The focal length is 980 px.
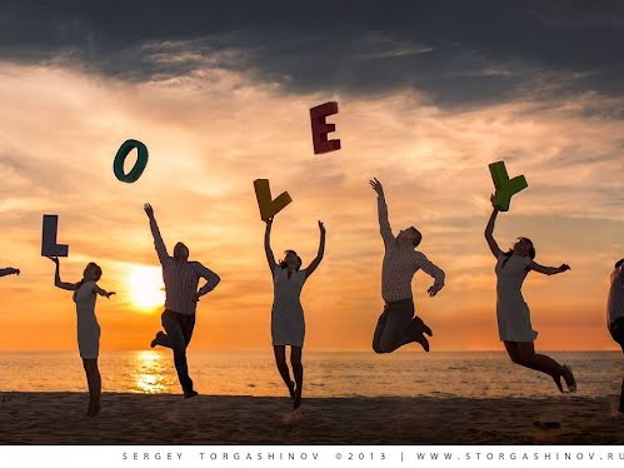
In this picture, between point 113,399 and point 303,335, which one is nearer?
point 303,335

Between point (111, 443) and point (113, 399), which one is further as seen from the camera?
point (113, 399)

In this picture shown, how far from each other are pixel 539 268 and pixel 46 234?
6.73 metres

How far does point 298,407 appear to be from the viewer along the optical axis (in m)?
12.6

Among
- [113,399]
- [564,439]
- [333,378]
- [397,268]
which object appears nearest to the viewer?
[564,439]

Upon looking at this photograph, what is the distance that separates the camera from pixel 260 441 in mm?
10863

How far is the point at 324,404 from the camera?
50.0ft

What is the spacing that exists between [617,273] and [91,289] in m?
6.66

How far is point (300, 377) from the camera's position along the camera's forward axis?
480 inches

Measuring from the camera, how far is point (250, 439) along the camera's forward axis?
35.9 feet

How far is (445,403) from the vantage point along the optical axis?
48.7ft

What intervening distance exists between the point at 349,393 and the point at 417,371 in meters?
33.2

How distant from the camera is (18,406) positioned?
15.4 meters

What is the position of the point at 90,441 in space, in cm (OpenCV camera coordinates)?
(-247, 232, 1109)

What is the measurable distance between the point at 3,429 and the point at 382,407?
18.1ft

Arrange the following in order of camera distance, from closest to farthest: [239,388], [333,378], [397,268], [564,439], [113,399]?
[564,439]
[397,268]
[113,399]
[239,388]
[333,378]

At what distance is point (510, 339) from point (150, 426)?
15.1 feet

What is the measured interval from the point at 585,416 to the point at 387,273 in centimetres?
326

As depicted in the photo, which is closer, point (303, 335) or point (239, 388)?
point (303, 335)

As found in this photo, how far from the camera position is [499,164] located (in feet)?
42.0

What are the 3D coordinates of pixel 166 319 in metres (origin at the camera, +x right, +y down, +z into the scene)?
(-1.97, 1.17, 13.47)

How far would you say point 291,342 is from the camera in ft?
39.0

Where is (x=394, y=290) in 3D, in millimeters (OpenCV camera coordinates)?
(1098, 757, 12925)
